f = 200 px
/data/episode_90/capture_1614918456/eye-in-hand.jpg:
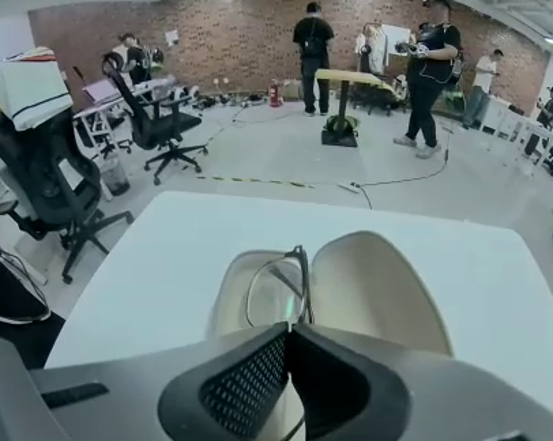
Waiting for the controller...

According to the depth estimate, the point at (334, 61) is 3.3 m from the camera.
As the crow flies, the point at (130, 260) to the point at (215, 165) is 1.9 m.
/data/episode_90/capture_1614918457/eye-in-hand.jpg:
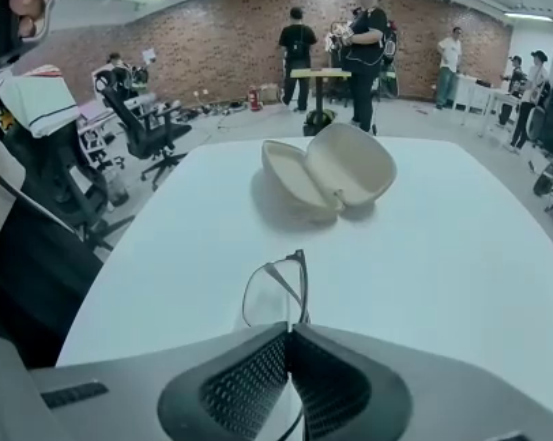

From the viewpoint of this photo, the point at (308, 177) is 0.3 m away.
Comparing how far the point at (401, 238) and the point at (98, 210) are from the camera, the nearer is the point at (401, 238).
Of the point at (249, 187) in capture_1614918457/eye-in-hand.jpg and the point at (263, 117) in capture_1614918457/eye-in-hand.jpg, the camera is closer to the point at (249, 187) in capture_1614918457/eye-in-hand.jpg.
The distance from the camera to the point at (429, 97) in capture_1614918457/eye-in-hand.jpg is 3.6 m.
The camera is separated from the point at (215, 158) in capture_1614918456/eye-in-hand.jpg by 2.1 m.
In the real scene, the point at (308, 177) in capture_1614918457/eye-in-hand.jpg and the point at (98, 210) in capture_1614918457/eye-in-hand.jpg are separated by 1.4 m, point to point.
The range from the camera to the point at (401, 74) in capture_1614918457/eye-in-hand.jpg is 3.4 m.
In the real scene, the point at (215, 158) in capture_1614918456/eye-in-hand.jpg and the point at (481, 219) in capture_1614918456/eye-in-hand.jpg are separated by 2.5 m, point to point.
